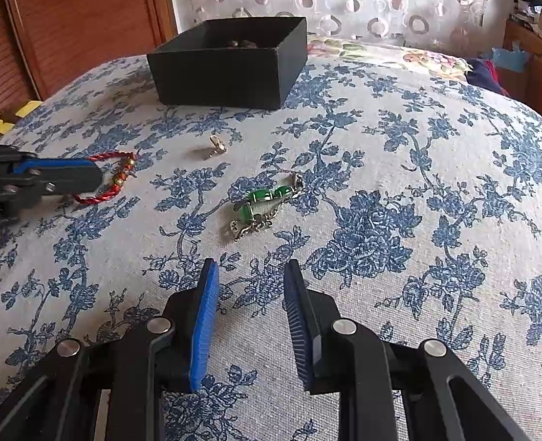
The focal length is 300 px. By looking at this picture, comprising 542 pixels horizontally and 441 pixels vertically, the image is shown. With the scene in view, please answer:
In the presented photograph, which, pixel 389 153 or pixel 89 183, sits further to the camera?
pixel 389 153

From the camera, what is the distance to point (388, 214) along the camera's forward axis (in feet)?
0.541

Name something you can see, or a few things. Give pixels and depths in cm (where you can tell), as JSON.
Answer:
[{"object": "metal chain", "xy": [263, 204]}, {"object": "bracelet", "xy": [108, 177]}, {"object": "small gold trinket", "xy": [215, 147], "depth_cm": 20.9}, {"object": "black box", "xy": [228, 74], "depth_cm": 22.9}]

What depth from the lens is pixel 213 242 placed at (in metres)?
0.161

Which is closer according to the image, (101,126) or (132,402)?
(132,402)

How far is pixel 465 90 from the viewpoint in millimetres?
267

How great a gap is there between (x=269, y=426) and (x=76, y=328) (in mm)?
106

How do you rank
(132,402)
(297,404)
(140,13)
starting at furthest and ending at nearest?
(140,13)
(297,404)
(132,402)

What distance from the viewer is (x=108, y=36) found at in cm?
91.2

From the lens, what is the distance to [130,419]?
0.154 feet

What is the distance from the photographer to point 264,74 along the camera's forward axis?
0.221m

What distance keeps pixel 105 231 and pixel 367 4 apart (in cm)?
210.6

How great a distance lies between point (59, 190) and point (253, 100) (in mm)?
171

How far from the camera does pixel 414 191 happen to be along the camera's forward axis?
176mm

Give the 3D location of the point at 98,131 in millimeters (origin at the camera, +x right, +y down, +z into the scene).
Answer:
(-170, -86, 254)

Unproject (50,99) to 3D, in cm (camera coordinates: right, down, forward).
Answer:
(-34.1, -18.2, 34.7)

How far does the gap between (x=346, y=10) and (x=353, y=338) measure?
7.065ft

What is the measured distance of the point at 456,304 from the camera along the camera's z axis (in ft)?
0.409
